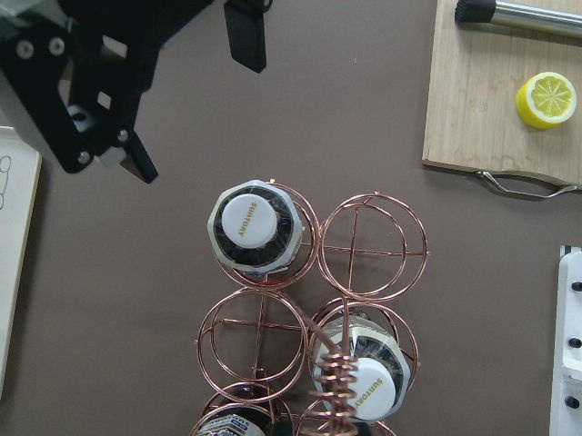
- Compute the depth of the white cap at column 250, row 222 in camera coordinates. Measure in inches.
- Along the camera's viewing axis, the white cap at column 250, row 222 is 10.3 in out.
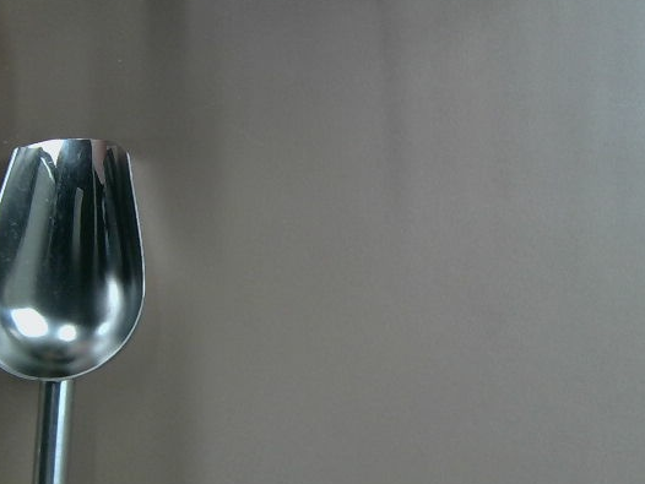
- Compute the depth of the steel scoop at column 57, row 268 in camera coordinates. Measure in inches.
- Along the camera's viewing axis, the steel scoop at column 57, row 268 is 13.2 in out.
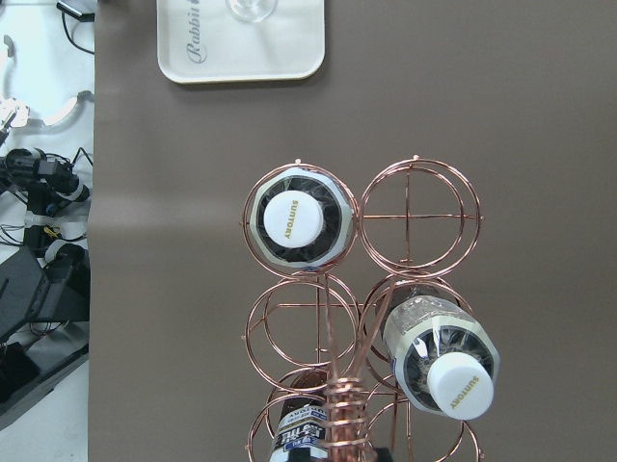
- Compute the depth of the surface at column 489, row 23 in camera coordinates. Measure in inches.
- Along the camera's viewing axis, the surface at column 489, row 23 is 22.4 in out.
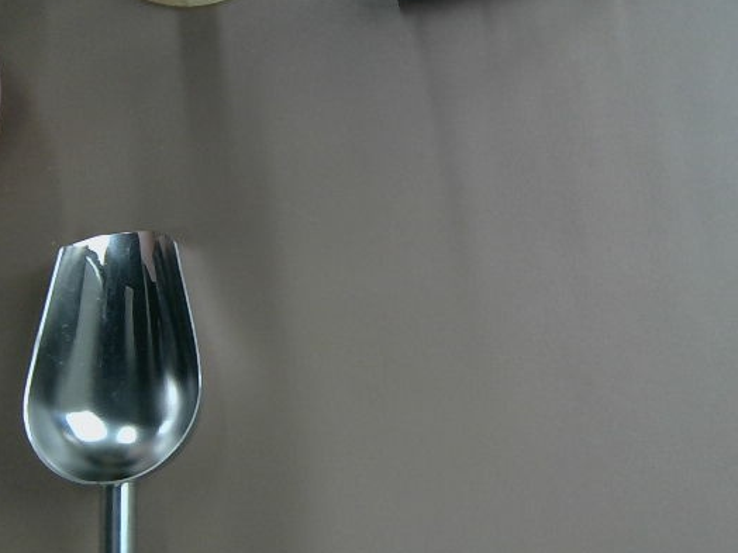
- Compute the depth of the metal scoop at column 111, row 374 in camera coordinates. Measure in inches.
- Along the camera's viewing axis, the metal scoop at column 111, row 374 is 15.0 in out.
